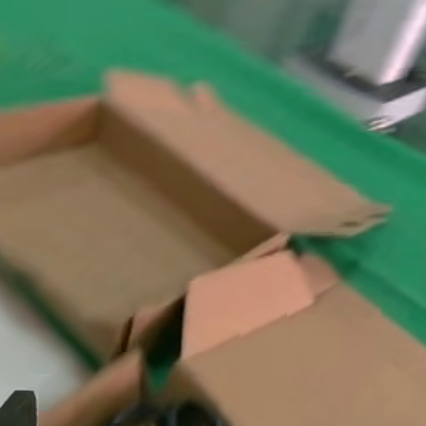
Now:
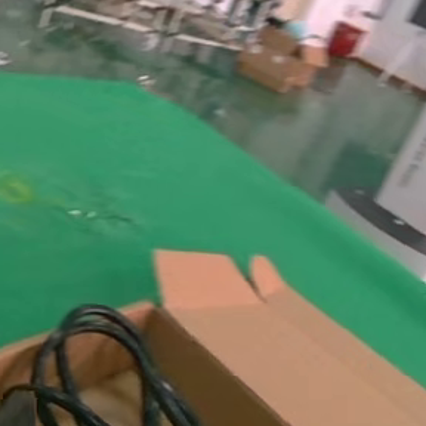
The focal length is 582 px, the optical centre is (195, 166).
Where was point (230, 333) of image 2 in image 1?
[146, 119]
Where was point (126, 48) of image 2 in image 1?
out of view
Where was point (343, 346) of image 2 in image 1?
[240, 133]
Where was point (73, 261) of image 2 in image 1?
[37, 91]
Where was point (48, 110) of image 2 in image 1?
out of view
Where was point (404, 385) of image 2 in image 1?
[282, 153]
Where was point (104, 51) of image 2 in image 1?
out of view
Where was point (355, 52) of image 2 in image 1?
out of view
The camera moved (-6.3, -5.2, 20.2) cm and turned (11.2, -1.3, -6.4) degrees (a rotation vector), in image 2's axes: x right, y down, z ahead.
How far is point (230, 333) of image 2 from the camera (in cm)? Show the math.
Match in image 1: (146, 119)
Lens distortion: small
With the camera's turn undone = (146, 119) rotated by (-11.2, 1.3, 6.4) degrees = (158, 228)
Parallax in y = 228 - 333 = -105 px
Pixels from centre = 228 - 166 = 62 px
Depth = (focal length * move down - pixels from centre * move ahead) / parallax = (582 * (-5.2) - 62 * 20.2) / (-105) = (-3026.4 - 1252.4) / (-105) = -4278.8 / (-105) = 40.8 cm
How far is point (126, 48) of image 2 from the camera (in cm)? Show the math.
Match in image 1: out of view, so can't triangulate
Depth ≈ 453.6 cm
